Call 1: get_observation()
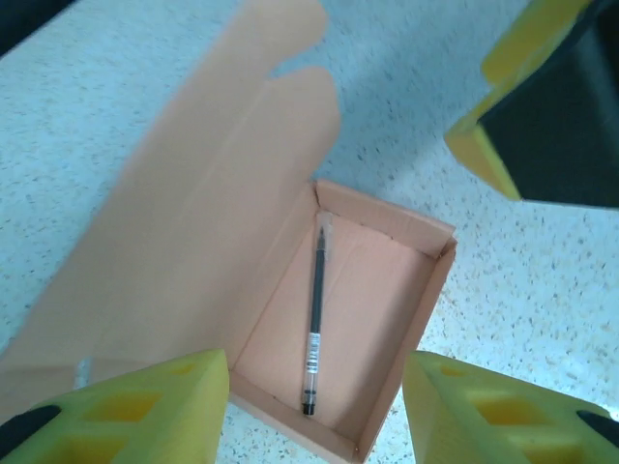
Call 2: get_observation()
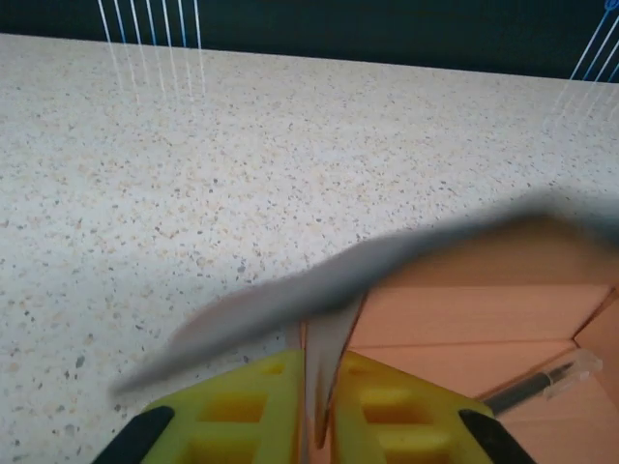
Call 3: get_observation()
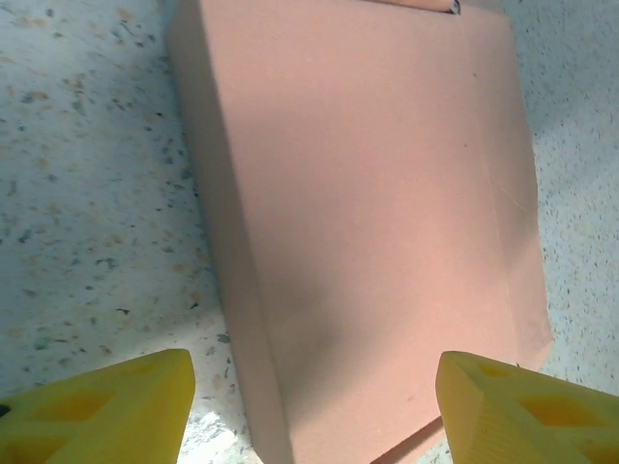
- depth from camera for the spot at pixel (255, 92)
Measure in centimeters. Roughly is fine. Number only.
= 10
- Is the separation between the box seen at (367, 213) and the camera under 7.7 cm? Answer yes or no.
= No.
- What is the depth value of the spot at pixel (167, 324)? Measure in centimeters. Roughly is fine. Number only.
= 12
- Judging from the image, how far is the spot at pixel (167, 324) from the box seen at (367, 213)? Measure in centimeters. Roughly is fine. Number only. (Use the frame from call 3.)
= 7
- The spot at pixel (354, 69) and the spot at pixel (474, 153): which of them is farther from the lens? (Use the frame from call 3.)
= spot at pixel (474, 153)
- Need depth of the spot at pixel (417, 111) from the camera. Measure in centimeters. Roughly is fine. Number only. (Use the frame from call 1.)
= 32
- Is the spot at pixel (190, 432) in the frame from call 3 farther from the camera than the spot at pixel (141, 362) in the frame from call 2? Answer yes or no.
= No.
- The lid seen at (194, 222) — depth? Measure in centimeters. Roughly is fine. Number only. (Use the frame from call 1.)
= 17
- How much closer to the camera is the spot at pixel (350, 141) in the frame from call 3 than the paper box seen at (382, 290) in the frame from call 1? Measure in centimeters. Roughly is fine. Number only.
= 16
